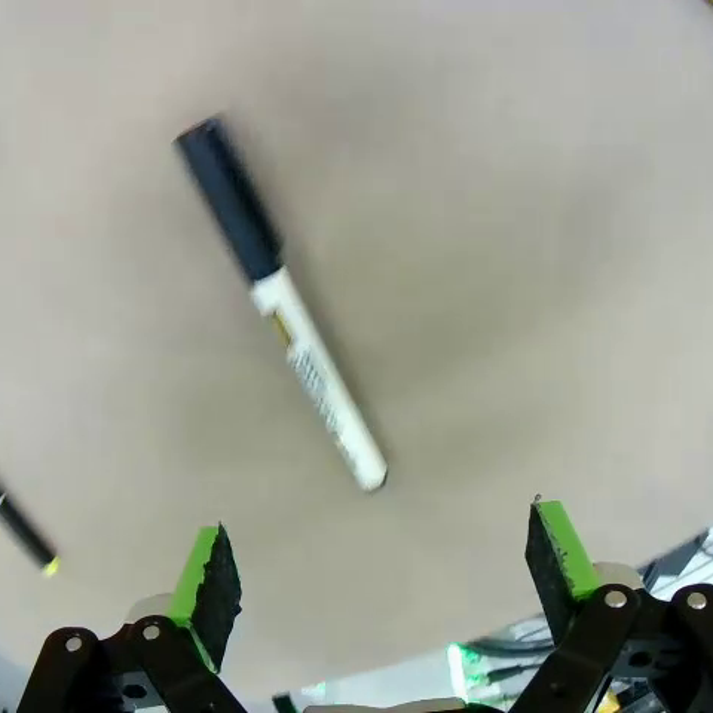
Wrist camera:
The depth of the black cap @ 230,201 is 15.0 centimeters.
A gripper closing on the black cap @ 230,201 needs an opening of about 1.4 centimeters.
